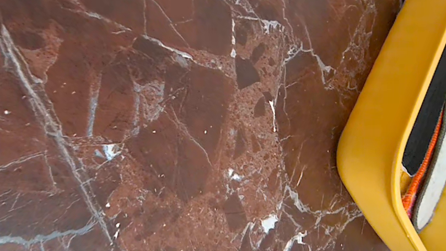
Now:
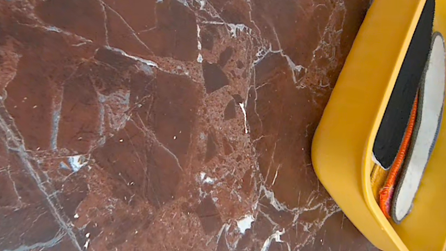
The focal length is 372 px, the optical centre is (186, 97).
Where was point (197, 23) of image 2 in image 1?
[232, 18]
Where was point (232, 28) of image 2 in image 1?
[265, 25]
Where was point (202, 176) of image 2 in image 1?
[230, 172]
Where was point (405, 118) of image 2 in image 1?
[432, 125]
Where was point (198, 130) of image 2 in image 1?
[228, 126]
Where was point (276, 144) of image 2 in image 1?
[303, 144]
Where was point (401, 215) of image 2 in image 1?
[422, 224]
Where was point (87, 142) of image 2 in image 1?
[122, 131]
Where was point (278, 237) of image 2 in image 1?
[300, 239]
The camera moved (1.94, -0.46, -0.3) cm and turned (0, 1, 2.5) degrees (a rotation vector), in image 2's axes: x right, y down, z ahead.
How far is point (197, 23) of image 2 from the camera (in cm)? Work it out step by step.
Match in image 1: (232, 18)
Lens distortion: small, but non-square pixels can throw off triangulation
Depth ≈ 29.2 cm
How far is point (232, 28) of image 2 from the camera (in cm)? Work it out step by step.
Match in image 1: (265, 25)
Lens distortion: small, but non-square pixels can throw off triangulation
Depth ≈ 31.4 cm
